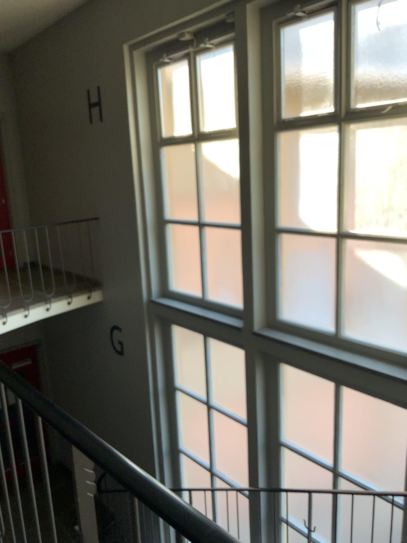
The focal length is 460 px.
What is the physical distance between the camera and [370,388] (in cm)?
336

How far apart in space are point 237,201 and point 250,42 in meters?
1.31

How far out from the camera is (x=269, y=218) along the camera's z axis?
3973 mm

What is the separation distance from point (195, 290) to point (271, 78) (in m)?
2.21

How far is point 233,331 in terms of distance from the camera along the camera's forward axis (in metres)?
4.44

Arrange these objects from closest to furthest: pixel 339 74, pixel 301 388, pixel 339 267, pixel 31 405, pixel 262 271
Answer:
pixel 31 405 < pixel 339 74 < pixel 339 267 < pixel 262 271 < pixel 301 388

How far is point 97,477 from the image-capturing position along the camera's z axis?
1035 mm

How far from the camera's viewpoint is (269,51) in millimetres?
3646

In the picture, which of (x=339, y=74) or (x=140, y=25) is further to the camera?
(x=140, y=25)

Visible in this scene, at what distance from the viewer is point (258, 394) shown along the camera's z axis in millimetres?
4375

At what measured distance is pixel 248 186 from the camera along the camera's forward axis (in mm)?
3932

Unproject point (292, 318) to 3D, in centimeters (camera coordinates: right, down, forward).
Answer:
(81, 44, 417)

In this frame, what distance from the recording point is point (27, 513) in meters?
1.44

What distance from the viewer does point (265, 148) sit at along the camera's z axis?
3.82 metres

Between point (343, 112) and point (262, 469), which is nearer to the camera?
point (343, 112)

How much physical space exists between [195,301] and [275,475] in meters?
1.88

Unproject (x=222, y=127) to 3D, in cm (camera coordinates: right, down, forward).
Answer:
(17, -136, 435)

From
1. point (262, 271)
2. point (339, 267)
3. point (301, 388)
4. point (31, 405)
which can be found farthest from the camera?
point (301, 388)

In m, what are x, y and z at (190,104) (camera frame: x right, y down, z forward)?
(-0.13, -1.64, 4.52)

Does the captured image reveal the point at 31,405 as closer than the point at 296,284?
Yes

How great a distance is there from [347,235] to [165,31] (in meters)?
2.61

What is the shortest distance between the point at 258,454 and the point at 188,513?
13.1 feet

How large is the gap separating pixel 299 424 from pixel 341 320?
1.34 meters
